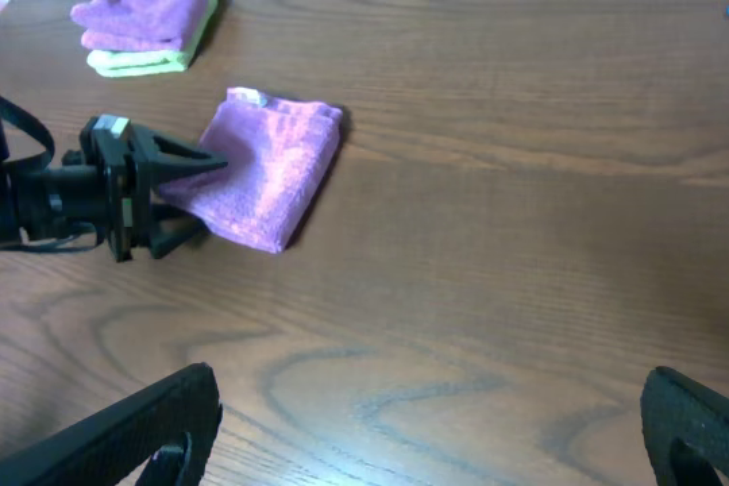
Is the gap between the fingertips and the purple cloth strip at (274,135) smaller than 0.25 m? No
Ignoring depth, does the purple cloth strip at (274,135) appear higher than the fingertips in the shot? Yes
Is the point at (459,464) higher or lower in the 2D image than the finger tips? Lower
